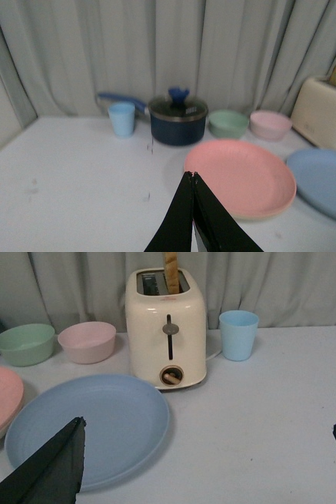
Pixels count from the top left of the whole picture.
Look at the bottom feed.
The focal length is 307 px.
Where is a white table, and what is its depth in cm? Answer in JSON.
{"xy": [272, 415], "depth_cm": 48.1}
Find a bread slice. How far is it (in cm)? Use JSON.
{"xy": [170, 267], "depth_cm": 51.1}
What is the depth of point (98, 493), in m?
0.37
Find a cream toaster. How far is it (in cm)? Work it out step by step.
Position in the image: (165, 340)
Edges: (127, 330), (205, 326)
Size in the image = sqrt((205 - 127)**2 + (330 - 326)**2) = 78 px
True size ~ 12.7 cm
Distance = focal length * true size / size in the image = 307 * 12.7 / 78 = 50.0 cm
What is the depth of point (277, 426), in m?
0.46
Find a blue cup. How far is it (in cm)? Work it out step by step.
Position in the image: (238, 335)
Edges: (238, 310), (238, 361)
Size in the image = 361 - 310 = 51 px
True size ~ 10.5 cm
Distance = focal length * true size / size in the image = 307 * 10.5 / 51 = 63.2 cm
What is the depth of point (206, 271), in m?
0.63
